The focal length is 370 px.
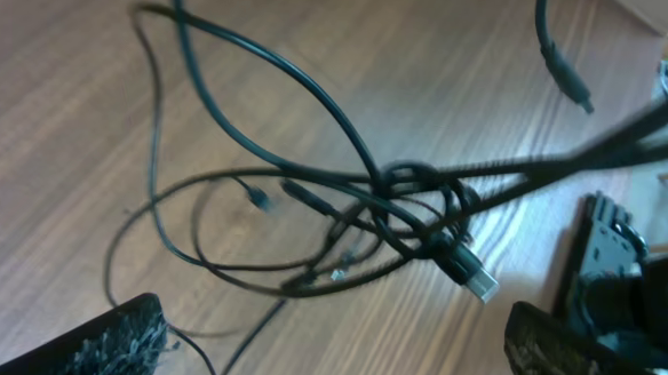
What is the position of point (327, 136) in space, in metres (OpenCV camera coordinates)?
(-0.007, -0.058, 0.423)

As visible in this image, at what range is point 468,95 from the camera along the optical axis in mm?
491

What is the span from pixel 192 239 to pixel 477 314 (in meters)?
0.315

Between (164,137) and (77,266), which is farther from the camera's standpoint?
(164,137)

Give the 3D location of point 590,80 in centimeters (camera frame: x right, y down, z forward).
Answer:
(40.0, -16.7, 56.4)

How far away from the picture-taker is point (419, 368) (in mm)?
379

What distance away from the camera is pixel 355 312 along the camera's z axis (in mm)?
378

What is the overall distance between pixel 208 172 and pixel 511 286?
1.200 feet

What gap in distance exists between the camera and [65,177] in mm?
344

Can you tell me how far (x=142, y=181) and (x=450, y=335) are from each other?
0.354 metres

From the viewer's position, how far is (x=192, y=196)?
0.368 meters

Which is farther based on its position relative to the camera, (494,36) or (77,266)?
(494,36)

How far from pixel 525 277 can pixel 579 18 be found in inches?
17.80

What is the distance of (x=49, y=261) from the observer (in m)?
0.323

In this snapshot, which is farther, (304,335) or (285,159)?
(285,159)

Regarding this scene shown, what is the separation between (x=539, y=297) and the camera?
1.438 feet

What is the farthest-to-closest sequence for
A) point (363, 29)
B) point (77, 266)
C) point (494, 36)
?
point (494, 36) → point (363, 29) → point (77, 266)

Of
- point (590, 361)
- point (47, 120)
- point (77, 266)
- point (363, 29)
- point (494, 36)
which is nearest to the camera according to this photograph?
point (590, 361)

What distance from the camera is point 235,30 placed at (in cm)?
42.9

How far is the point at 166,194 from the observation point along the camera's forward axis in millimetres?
362

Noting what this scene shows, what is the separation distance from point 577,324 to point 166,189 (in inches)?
18.19

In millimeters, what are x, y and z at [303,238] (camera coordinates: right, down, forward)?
(-31, 53, 385)

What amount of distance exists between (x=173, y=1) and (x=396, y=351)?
0.447m
